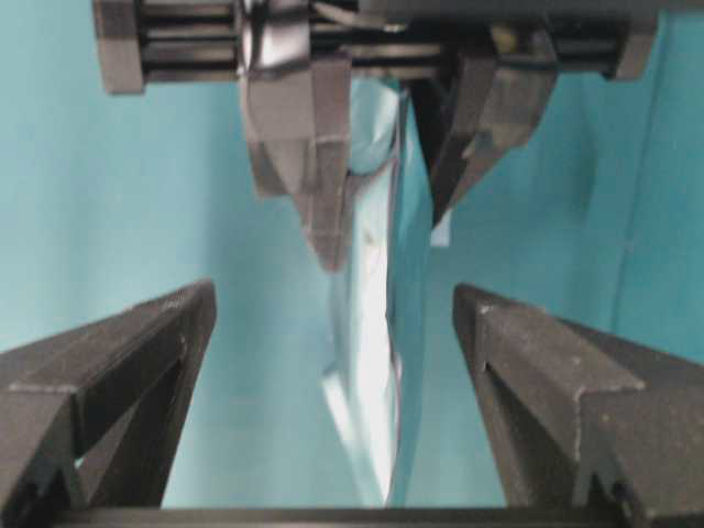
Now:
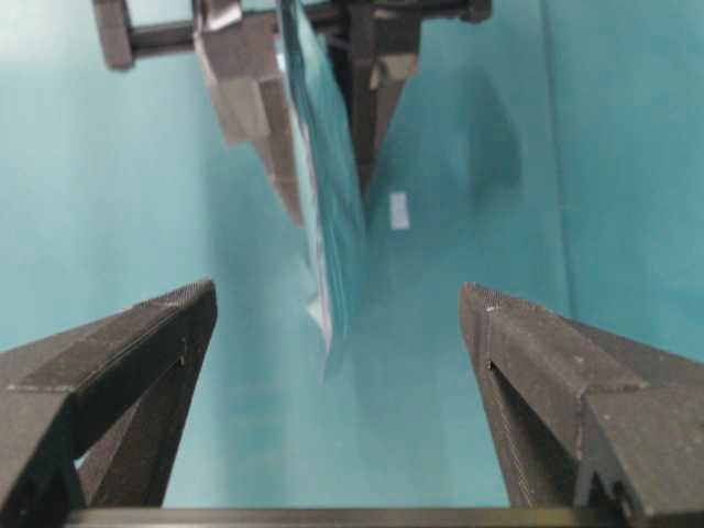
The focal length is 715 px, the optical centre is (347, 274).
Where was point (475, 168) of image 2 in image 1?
[538, 188]
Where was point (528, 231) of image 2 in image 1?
[581, 267]
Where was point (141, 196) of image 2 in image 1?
[133, 170]
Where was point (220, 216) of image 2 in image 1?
[228, 206]
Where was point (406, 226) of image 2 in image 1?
[445, 243]
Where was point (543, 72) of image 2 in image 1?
[646, 80]
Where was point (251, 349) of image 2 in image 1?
[247, 358]
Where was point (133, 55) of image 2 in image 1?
[145, 79]
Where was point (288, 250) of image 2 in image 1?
[304, 255]
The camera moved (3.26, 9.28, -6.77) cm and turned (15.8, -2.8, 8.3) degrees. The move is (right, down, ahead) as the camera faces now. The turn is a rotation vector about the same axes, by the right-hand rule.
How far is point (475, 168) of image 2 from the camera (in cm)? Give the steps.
In image 1: (538, 188)
Lens distortion: small
Without the rotation = (538, 188) rotated by (-15.8, 2.8, -8.3) degrees = (576, 356)
Shift in y = 356 - 168 = 188 px
Pixels from centre = 356 - 274 = 82 px
Depth = (focal length × move down - pixels from centre × move ahead) / shift = (715 × 9.28 - 82 × (-6.77)) / 188 = (6635.2 - (-555.14)) / 188 = 7190.34 / 188 = 38.2 cm
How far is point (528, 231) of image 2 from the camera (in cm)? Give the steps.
In image 1: (581, 267)
Lens distortion: small
Without the rotation = (581, 267) rotated by (-15.8, 2.8, -8.3) degrees = (639, 431)
Shift in y = 431 - 231 = 200 px
Pixels from centre = 431 - 274 = 157 px
Depth = (focal length × move down - pixels from centre × move ahead) / shift = (715 × 9.28 - 157 × (-6.77)) / 200 = (6635.2 - (-1062.89)) / 200 = 7698.09 / 200 = 38.5 cm
